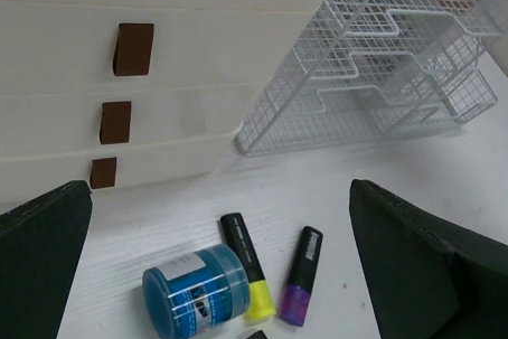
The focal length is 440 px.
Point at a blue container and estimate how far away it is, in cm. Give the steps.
Position in the image: (194, 292)
Edges: (149, 312), (245, 272)
Size in the image = √((245 − 149)² + (312 − 272)²) = 104 px
Real size ≈ 8.5 cm
Distance = focal length × real size / size in the image = 440 × 8.5 / 104 = 36.0 cm
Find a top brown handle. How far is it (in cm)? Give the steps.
Position in the image: (134, 39)
Edges: (115, 47), (150, 51)
Size in the image = √((150 − 115)² + (51 − 47)²) = 35 px
Real size ≈ 2.0 cm
Distance = focal length × real size / size in the image = 440 × 2.0 / 35 = 25.1 cm
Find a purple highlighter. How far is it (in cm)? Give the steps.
Position in the image: (301, 278)
Edges: (289, 324), (313, 228)
Size in the image = √((313 − 289)² + (324 − 228)²) = 99 px
Real size ≈ 10.3 cm
Distance = focal length × real size / size in the image = 440 × 10.3 / 99 = 45.8 cm
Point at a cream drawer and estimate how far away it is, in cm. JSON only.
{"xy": [0, 126], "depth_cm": 28.6}
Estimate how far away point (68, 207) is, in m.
0.133
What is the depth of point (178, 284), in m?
0.338
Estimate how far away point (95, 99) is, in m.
0.294
